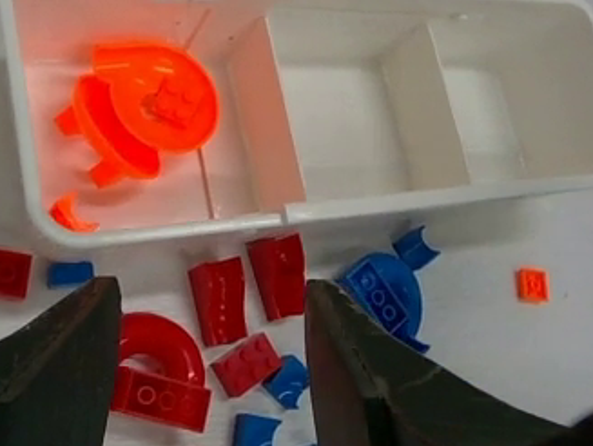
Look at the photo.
Q1. Find the distance between the tray located at (340, 126) and the camera.
A1. 34 centimeters

Q2. Tell me if the spot at pixel (528, 58) is nearer to the camera than 80 centimeters. Return a boolean.
A2. true

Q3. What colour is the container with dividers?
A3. White

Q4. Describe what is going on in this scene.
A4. A white divided container sits on a pale surface, with several orange plastic pieces in its left compartment and the other compartments empty. Red and blue toy bricks and curved pieces, plus one small orange brick, lie on the surface in front of it. Two dark gripper fingers reach in from the bottom of the view.

